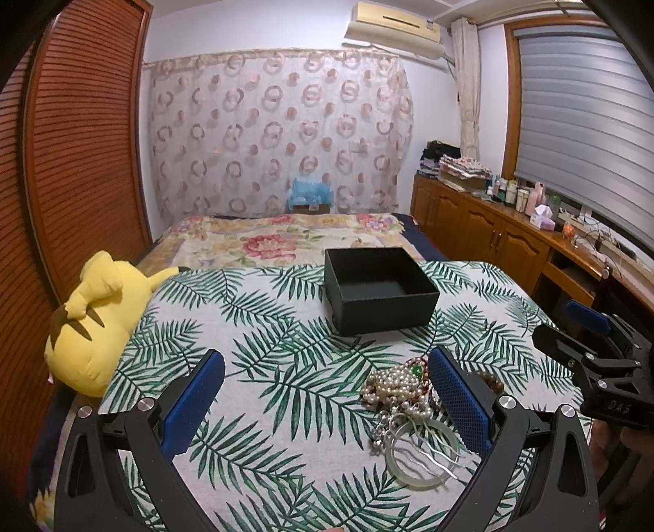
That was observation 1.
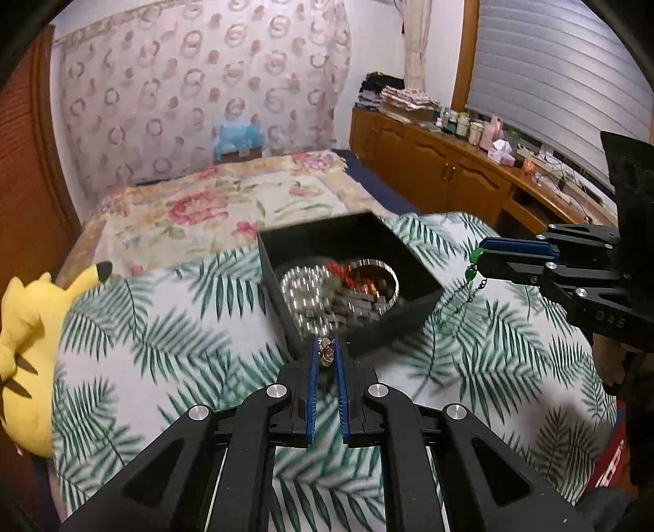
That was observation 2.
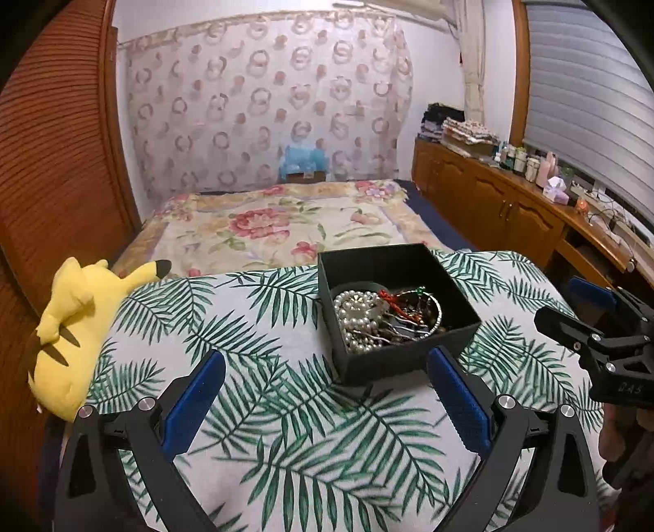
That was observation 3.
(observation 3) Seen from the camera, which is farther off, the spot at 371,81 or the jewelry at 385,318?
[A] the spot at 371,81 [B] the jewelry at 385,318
A

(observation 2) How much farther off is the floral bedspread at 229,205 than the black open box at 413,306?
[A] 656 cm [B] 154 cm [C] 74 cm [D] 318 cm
C

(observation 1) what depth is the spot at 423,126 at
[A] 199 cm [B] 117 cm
A

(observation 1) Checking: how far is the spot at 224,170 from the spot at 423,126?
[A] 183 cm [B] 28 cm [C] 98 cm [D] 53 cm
A

